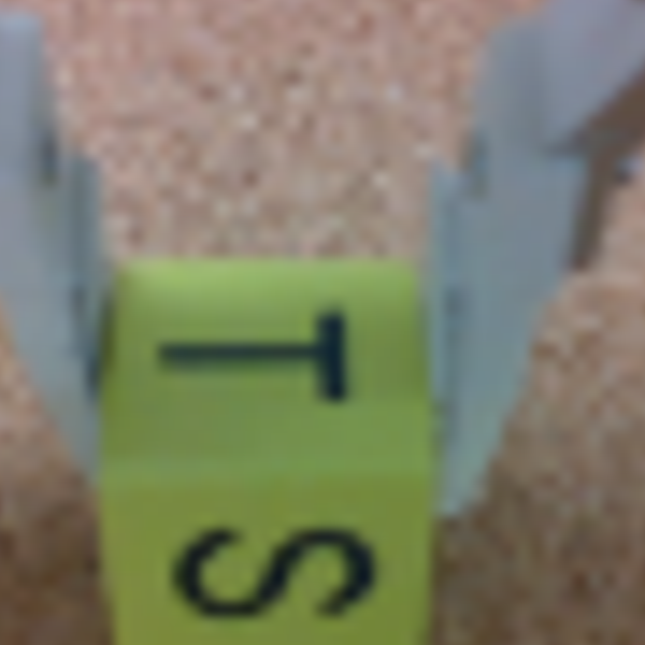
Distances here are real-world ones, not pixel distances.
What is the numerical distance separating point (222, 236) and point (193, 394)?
6.6 cm

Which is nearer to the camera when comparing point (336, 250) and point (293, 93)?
point (336, 250)

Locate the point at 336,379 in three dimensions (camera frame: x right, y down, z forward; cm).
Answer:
(0.2, 0.6, 16.5)

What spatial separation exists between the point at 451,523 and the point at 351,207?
66 mm

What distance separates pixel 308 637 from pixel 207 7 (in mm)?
144

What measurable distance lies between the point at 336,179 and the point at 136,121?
36 mm

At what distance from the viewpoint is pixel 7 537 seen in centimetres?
18.7

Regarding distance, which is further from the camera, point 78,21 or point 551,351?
point 78,21

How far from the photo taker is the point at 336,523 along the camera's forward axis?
16.4 cm

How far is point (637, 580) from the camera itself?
0.609 feet

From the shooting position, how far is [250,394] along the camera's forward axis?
0.169m

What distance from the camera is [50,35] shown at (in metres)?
0.272

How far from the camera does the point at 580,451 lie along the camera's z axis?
20.2 centimetres

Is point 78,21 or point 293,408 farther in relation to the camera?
point 78,21

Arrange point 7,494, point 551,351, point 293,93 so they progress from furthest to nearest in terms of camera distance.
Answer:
1. point 293,93
2. point 551,351
3. point 7,494

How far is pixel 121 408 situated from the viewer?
0.168m

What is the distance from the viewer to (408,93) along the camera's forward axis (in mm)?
263

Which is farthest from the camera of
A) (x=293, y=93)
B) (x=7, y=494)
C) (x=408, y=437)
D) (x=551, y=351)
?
(x=293, y=93)

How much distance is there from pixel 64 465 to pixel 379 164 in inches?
3.17

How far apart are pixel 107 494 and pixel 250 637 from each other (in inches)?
1.07

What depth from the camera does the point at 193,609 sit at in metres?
0.176

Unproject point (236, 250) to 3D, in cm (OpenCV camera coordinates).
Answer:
(-1.3, -1.1, 23.0)

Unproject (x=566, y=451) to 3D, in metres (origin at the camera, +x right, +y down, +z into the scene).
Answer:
(0.033, 0.017, 0.202)
